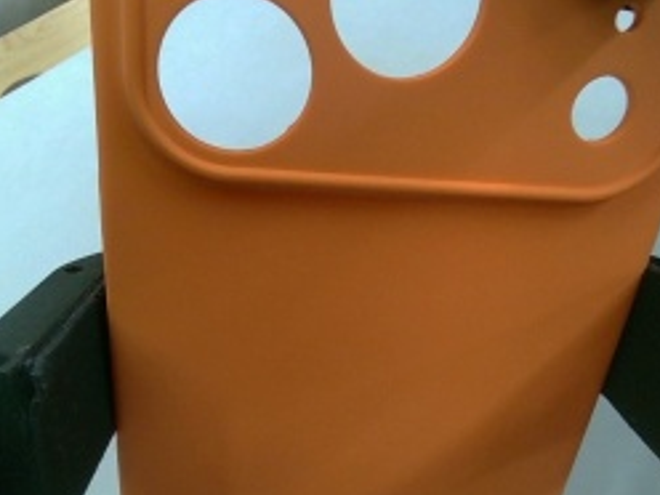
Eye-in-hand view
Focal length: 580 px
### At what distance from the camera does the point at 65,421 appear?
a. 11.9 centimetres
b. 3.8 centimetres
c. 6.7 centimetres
c. 6.7 centimetres

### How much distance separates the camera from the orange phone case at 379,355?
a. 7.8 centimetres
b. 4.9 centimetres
a. 7.8 centimetres

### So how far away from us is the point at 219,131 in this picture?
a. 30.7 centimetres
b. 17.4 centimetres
a. 30.7 centimetres

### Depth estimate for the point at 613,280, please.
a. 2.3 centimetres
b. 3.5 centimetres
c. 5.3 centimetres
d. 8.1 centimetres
d. 8.1 centimetres

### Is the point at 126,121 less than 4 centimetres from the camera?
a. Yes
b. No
b. No

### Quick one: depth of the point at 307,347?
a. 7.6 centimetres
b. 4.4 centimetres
a. 7.6 centimetres

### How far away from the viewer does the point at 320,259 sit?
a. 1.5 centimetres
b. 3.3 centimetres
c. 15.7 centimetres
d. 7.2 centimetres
d. 7.2 centimetres

